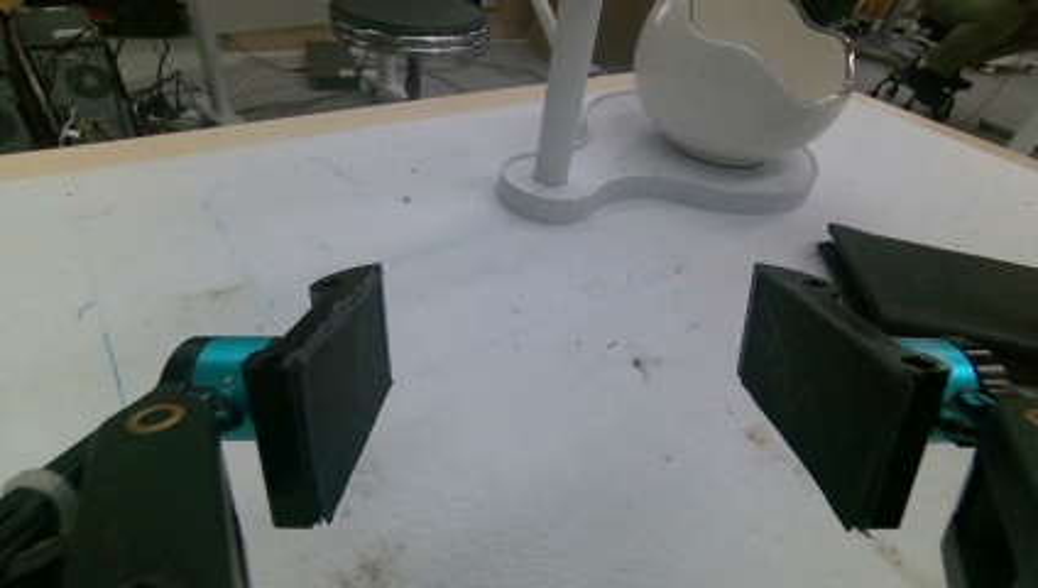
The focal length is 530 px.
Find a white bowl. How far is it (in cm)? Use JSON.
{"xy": [745, 72], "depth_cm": 28.9}
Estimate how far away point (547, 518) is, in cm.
16.6
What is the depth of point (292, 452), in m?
0.072
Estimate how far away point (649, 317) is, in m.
0.246
